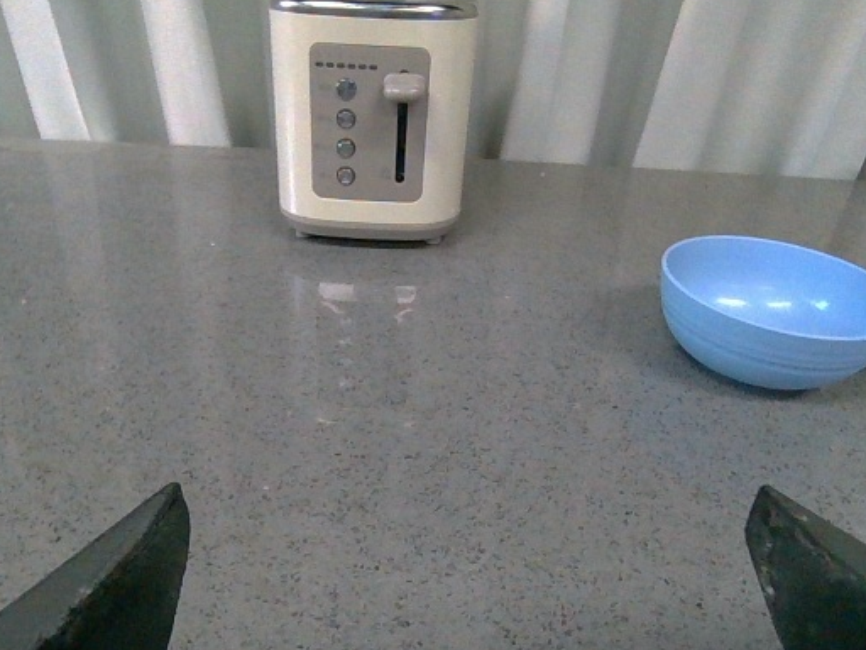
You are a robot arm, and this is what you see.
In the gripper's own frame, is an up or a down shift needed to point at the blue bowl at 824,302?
down
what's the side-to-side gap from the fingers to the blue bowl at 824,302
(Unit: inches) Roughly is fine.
10 inches right
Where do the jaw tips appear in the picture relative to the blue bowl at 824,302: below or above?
below
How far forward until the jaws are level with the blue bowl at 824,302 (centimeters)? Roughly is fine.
approximately 32 centimeters
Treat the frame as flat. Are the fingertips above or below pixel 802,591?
above
